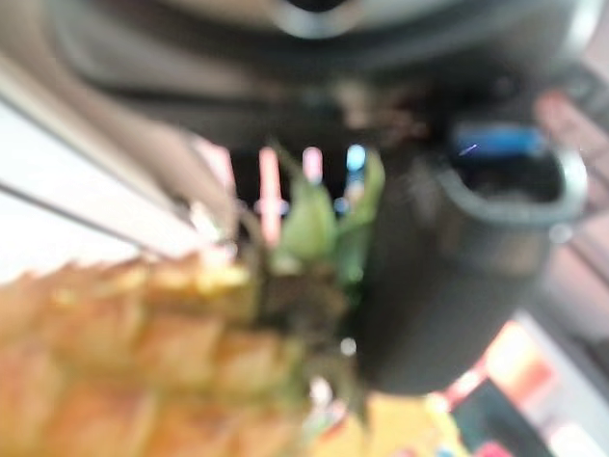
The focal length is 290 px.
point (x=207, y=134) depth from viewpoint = 0.067 meters
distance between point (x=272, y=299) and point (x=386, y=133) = 0.051 meters
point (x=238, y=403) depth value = 0.065 meters
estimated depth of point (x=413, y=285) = 0.053 meters
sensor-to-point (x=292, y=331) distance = 0.077 meters
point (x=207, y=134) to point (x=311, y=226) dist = 0.037 meters
